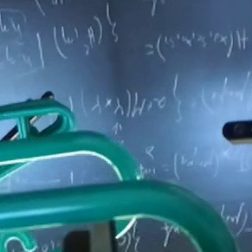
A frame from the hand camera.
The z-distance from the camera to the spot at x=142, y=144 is 1.9 m.
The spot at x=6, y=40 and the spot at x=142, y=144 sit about 0.6 m from each other.
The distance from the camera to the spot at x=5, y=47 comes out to 1.9 m.
